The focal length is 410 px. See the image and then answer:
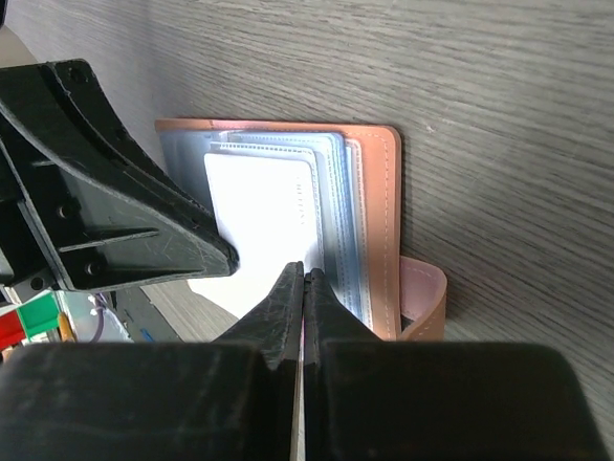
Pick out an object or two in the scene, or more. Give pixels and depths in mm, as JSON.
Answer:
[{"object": "pale white credit card", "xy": [258, 209], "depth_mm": 160}]

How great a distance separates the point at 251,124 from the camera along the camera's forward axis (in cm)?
16.5

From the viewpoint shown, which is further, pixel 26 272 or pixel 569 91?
pixel 26 272

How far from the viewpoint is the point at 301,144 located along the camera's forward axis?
0.446 ft

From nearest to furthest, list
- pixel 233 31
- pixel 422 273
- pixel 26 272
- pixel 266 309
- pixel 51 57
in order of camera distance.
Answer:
pixel 266 309, pixel 422 273, pixel 233 31, pixel 26 272, pixel 51 57

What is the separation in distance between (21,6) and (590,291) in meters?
0.503

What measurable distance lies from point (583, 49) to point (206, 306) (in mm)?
239

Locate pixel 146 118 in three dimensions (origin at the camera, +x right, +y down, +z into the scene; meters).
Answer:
(-0.097, -0.067, 0.247)

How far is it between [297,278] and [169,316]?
243 mm

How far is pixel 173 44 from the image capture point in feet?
0.642

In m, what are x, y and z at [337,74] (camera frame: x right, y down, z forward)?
(0.010, -0.048, 0.126)

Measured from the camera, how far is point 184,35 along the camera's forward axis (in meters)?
0.186

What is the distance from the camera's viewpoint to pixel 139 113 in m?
0.252

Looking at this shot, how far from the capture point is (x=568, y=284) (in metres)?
0.094

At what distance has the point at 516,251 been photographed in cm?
10.1

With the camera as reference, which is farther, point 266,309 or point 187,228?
point 187,228

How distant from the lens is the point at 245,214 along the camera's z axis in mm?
167

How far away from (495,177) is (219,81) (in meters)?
0.125
